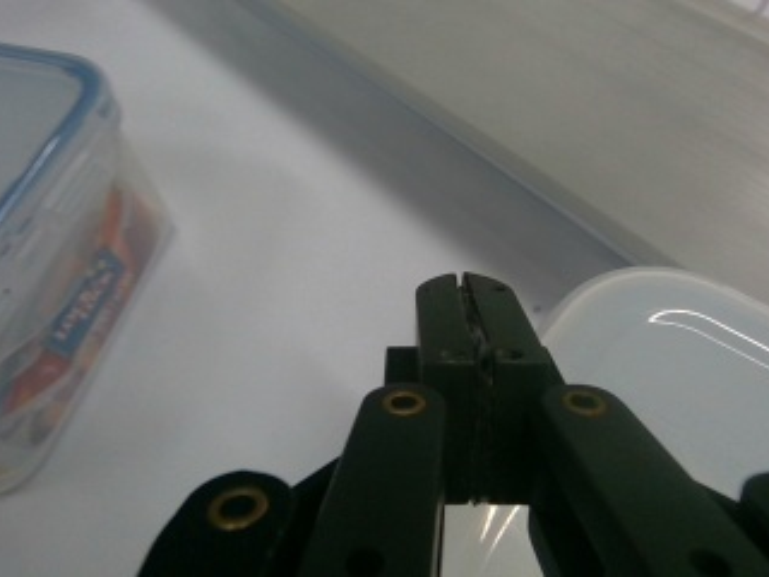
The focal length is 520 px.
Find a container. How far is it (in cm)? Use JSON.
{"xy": [15, 253], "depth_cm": 12.7}
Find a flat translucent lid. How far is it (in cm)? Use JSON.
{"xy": [736, 397], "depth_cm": 16.5}
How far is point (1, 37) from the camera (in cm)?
26.6
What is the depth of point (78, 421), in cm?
16.9
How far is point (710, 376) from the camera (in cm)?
16.8
